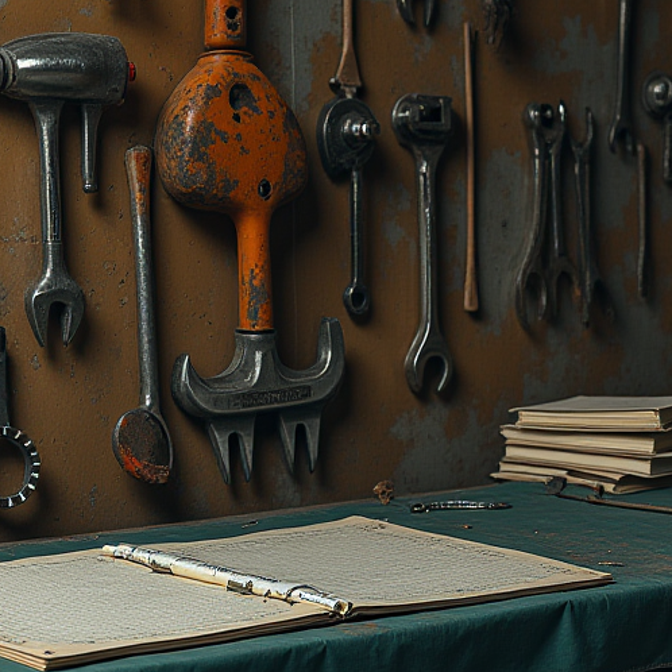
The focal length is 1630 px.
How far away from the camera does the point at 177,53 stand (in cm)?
294

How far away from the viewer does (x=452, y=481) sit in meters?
3.35

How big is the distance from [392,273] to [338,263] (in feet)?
0.43

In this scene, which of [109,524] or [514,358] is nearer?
[109,524]

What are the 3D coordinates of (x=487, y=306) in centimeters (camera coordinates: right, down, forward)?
(31, -6, 338)

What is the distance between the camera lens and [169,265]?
9.67 ft

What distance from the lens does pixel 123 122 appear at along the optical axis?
288 cm

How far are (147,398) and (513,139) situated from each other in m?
1.02

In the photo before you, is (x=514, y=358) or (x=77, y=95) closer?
(x=77, y=95)

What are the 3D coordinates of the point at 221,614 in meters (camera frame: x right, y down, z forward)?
(-0.15, 0.36, 2.12)

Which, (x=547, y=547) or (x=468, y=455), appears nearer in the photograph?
(x=547, y=547)

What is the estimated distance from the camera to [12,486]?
2786 millimetres

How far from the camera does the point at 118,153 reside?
9.44 feet

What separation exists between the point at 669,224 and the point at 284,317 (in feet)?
3.46

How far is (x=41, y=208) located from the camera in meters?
2.78

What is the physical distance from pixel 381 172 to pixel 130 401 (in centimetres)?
71

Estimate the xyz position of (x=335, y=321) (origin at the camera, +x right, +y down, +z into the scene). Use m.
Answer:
(0.00, -0.03, 3.11)

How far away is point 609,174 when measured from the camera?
3.58 meters

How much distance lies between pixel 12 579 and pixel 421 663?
60cm

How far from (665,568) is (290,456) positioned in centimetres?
85

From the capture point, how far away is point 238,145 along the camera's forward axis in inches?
113
